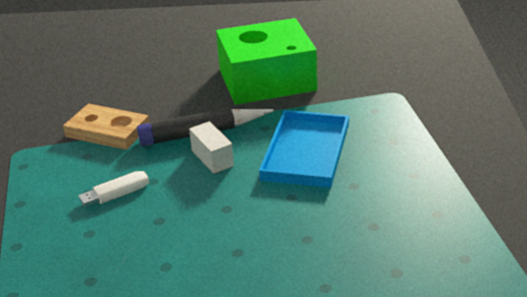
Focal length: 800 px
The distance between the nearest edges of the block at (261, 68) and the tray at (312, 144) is 41 mm.
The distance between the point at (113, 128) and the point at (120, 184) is 79 mm.
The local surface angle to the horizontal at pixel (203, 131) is 0°.
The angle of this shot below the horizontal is 35°.
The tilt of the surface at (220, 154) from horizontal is 89°.
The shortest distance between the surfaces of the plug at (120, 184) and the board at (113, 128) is 46 mm.
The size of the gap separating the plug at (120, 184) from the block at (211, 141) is 50 mm.
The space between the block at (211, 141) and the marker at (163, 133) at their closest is 10 mm.
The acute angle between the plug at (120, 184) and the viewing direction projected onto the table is 62°.
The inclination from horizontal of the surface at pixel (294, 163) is 0°.
